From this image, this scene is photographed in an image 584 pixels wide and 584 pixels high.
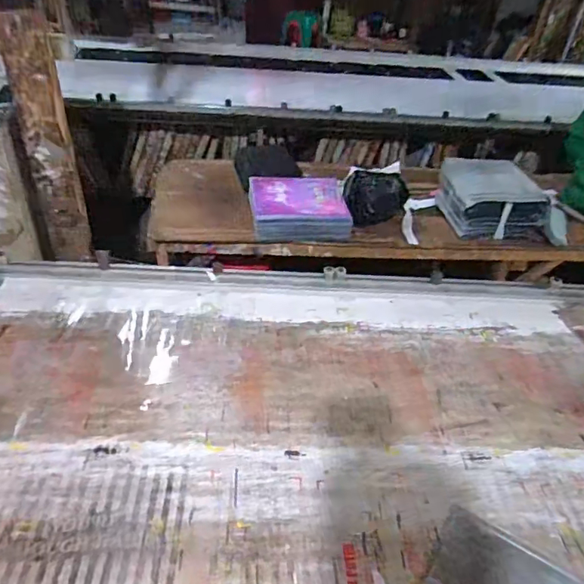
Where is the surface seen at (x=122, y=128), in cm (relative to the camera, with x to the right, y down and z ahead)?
(-81.2, -78.4, 244.0)

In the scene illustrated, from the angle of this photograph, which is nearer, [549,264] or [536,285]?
[536,285]

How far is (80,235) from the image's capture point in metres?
1.630

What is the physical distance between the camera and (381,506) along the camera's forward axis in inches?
33.66

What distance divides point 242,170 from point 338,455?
1952 mm

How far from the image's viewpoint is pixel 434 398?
1.060 m

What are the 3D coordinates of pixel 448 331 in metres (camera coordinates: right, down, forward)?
(0.378, 0.096, 1.220)

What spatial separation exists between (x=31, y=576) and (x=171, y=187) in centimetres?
131.4

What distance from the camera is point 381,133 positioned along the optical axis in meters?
2.528

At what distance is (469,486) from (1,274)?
114.9 centimetres

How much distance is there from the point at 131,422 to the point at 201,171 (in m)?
1.173

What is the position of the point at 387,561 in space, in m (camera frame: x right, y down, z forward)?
(0.151, 0.427, 0.781)

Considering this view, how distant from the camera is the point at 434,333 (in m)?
1.213

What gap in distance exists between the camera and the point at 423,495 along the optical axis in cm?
87.5

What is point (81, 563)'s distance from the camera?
73.7cm

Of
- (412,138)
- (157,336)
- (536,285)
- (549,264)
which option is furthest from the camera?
(412,138)

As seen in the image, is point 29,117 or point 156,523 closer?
point 156,523

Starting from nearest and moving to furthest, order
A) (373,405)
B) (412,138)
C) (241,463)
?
(241,463) < (373,405) < (412,138)

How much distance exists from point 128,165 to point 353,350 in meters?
1.857

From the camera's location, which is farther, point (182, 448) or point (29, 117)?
point (29, 117)

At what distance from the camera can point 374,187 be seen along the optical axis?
1623 millimetres

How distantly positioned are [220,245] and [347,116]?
1.143 meters

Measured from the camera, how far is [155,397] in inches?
39.51
